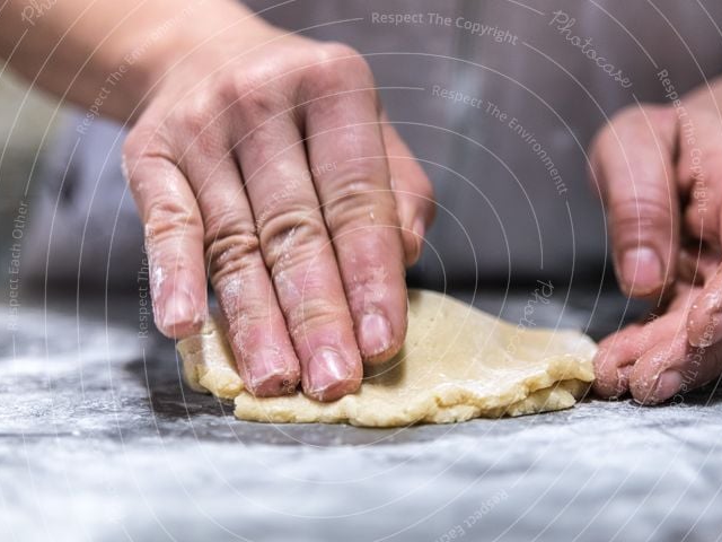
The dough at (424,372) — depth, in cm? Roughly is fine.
The depth is 48 cm.
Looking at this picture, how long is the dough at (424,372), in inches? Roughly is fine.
Approximately 6 in.
